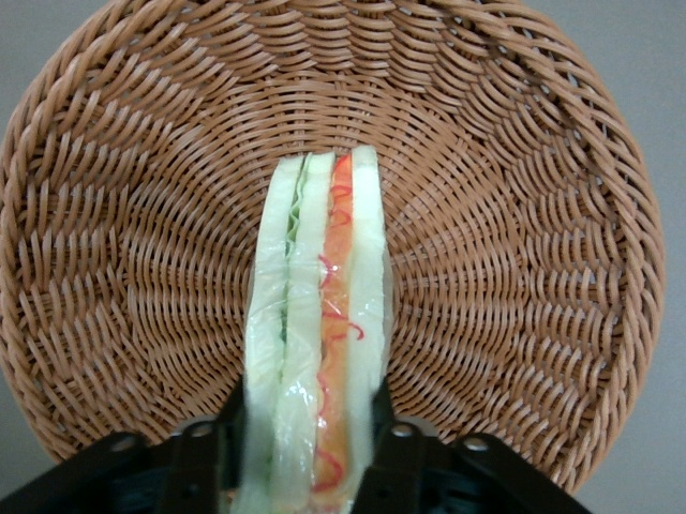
Prompt: If I'm looking through this camera, how far away is the spot at (613,229)? No need to be exact.
Response: around 170 mm

Prompt: Tell me how far into the scene the spot at (430,182) sits, measured from the camera. No need to be exact.
Response: around 207 mm

Prompt: Camera-to-spot at (397,81) range? No need to be exact.
Response: around 197 mm

